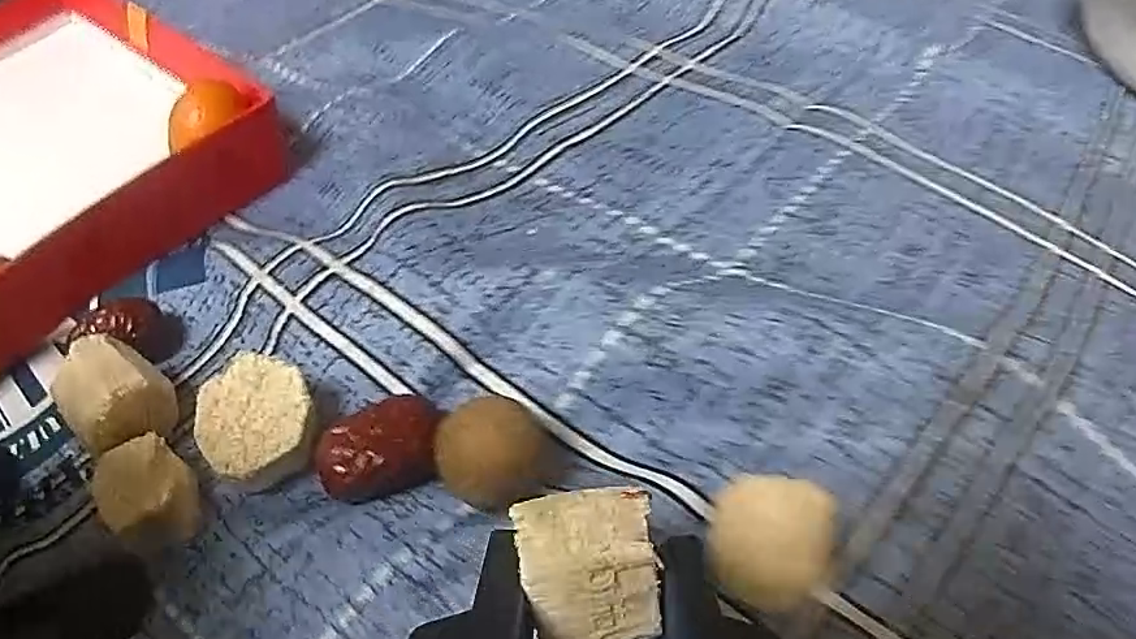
For a two-finger grasp, how wide is the wrinkled brown date at (379, 452)?
=> ~18 millimeters
Of the wrinkled brown date at (379, 452) and the red-rimmed tray at (17, 134), which one is farther from the camera?
=> the red-rimmed tray
What is the direct line distance between the wrinkled brown date at (379, 452) and the red-rimmed tray at (17, 134)?
=> ~260 millimeters
